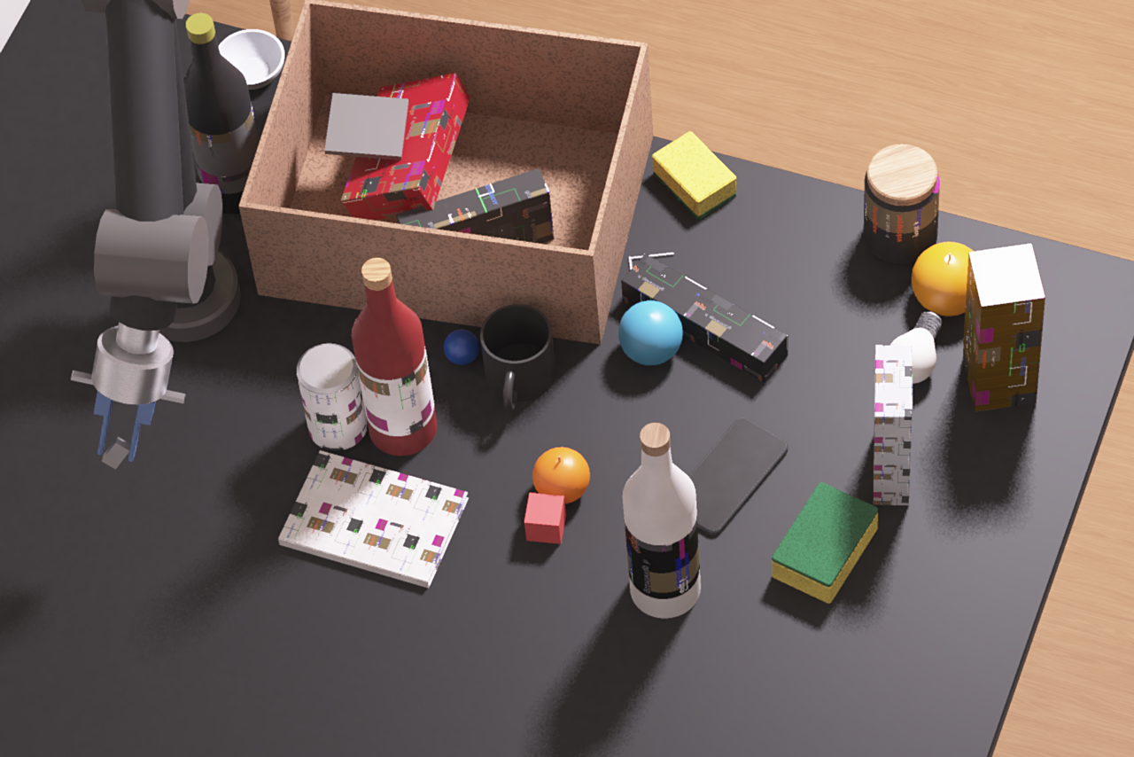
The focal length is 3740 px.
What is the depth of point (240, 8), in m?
5.55
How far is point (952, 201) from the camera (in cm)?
527.4
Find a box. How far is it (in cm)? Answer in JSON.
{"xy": [421, 152], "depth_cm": 422.3}
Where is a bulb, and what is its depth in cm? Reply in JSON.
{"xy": [921, 345], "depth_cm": 411.8}
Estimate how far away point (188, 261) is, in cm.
381.2
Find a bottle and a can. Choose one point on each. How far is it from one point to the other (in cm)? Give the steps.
Bottle: at (661, 530), depth ≈ 385.6 cm
Can: at (332, 396), depth ≈ 405.4 cm
Gap in the image plane ≈ 37.7 cm
Depth gap = 405.4 − 385.6 = 19.8 cm
Distance = √(gap in the image plane² + depth gap²) = √(37.7² + 19.8²) = 42.6 cm
